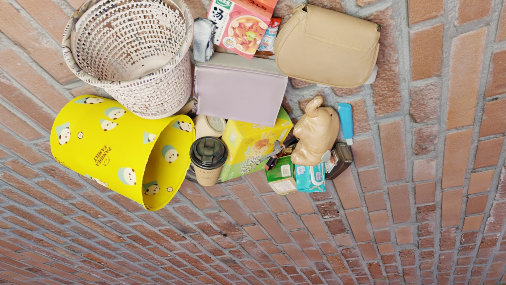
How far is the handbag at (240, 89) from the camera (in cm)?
81.2
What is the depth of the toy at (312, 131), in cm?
93.0
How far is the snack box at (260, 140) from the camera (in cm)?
95.7
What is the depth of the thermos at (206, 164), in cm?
91.5
